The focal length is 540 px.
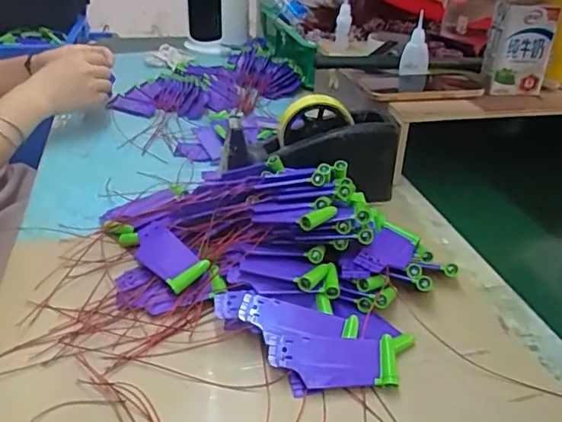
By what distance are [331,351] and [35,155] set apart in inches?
31.60

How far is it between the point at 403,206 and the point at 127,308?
32.1 cm

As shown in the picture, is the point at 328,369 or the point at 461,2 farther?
the point at 461,2

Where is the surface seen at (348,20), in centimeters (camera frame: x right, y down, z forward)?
(10.5, -29.6, 84.7)

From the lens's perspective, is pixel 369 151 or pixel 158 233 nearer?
pixel 158 233

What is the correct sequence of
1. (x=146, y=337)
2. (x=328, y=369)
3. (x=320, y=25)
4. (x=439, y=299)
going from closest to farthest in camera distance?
(x=328, y=369) → (x=146, y=337) → (x=439, y=299) → (x=320, y=25)

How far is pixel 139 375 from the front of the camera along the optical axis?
0.39 m

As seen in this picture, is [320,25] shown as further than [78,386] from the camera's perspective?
Yes

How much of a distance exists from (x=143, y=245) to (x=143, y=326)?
9.5 centimetres

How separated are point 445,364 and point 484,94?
393mm

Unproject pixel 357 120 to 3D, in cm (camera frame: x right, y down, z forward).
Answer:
(8.4, -9.9, 60.0)

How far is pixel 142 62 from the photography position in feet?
3.49

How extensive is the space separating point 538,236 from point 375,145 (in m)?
0.23

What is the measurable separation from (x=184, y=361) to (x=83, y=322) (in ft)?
0.31

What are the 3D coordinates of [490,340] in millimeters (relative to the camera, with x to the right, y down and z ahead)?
(163, 100, 423)

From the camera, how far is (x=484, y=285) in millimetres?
489

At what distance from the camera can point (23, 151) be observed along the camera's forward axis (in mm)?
985

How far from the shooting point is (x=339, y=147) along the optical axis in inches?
23.18

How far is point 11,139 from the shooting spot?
655mm

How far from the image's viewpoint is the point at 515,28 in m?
0.65

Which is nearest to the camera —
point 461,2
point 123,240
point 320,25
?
point 123,240

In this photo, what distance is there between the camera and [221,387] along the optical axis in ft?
1.25

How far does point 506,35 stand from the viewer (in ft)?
2.16
